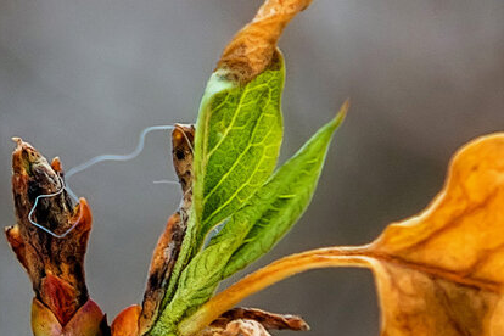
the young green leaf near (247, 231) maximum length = 2.1 centimeters
